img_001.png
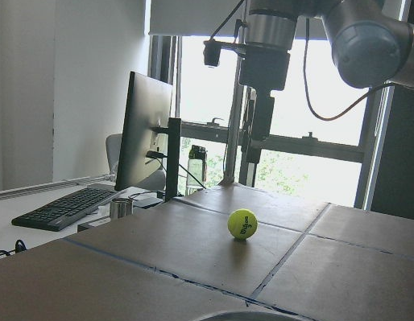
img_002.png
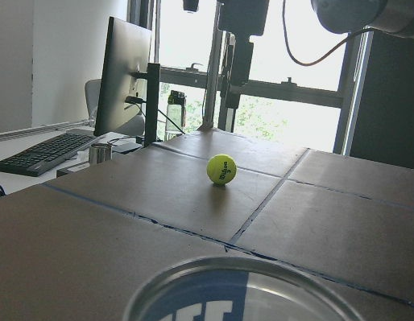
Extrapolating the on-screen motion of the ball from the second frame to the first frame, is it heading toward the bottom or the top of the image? The bottom.
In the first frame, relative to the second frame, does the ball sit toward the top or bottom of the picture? Bottom.
